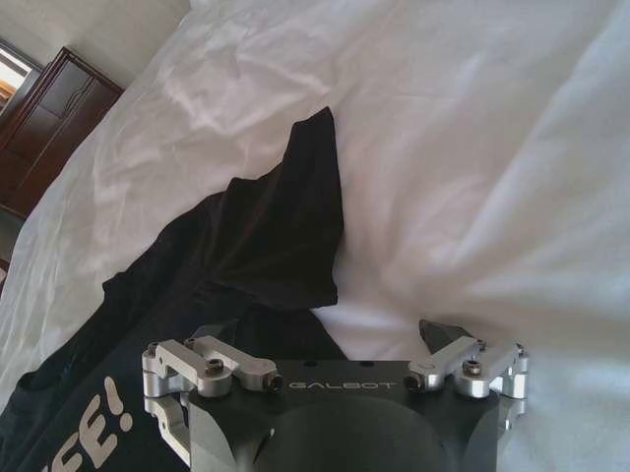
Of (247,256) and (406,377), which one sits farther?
(247,256)

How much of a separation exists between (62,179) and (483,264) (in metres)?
1.38

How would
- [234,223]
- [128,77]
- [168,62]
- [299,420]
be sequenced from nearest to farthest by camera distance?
1. [299,420]
2. [234,223]
3. [168,62]
4. [128,77]

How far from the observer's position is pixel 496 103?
21.4 cm

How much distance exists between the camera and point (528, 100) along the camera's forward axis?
0.659 feet

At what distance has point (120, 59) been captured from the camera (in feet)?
9.64

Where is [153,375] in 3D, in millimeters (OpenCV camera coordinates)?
(-60, 52, 146)

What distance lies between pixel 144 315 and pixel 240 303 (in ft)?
0.58

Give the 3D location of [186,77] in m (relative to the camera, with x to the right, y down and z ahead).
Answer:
(-0.228, -0.298, 0.705)

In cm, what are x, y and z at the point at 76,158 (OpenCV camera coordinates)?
(-75.7, -26.0, 123.7)

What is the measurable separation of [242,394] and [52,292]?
67.6 cm

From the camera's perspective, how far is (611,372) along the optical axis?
13.7 centimetres

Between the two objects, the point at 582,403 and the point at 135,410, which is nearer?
the point at 582,403

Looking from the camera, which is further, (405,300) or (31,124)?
(31,124)

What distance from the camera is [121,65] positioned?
295.5 cm

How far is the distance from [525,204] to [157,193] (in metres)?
0.49

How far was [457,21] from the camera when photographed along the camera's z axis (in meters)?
0.27

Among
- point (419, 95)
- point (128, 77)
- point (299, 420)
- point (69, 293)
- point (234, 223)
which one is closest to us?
point (299, 420)

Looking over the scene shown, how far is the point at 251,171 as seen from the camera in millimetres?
405

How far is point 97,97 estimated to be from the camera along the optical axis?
8.529ft

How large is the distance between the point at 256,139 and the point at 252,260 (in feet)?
0.61

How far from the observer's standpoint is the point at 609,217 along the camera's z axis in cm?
15.5

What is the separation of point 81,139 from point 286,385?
121.54 inches
